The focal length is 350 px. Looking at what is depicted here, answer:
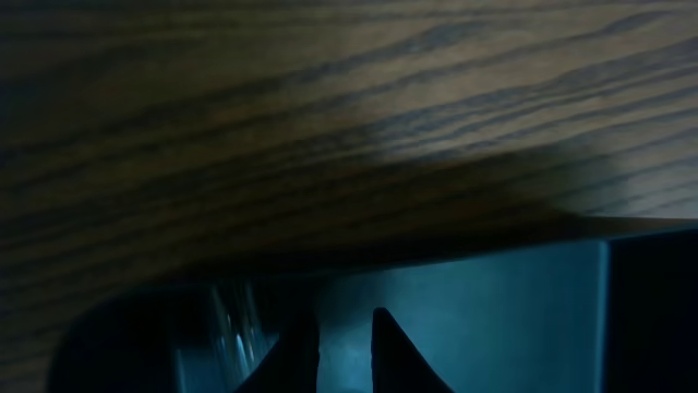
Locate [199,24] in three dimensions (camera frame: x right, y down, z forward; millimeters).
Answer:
(-45, -54, 110)

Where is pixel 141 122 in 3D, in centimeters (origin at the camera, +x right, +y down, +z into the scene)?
(-6.4, -2.4, 11.1)

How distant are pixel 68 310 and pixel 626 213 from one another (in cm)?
21.2

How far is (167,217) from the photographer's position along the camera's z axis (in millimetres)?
116

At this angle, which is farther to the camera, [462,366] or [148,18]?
[462,366]

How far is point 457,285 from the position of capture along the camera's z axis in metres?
0.133

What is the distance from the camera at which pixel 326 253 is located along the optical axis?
0.125 m

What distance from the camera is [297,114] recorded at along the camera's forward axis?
0.118 metres

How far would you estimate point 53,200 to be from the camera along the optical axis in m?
0.110

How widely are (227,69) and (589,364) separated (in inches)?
7.20

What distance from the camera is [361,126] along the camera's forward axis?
0.400 feet

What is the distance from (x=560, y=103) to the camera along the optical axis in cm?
13.3

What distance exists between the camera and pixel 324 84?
0.388ft

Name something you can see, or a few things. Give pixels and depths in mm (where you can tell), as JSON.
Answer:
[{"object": "clear tube", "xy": [235, 323]}, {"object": "tray floor", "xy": [491, 318], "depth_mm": 137}]

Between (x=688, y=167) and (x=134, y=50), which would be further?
(x=688, y=167)

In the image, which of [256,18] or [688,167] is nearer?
[256,18]

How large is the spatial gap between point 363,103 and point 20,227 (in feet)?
0.382

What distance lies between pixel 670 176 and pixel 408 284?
121 millimetres
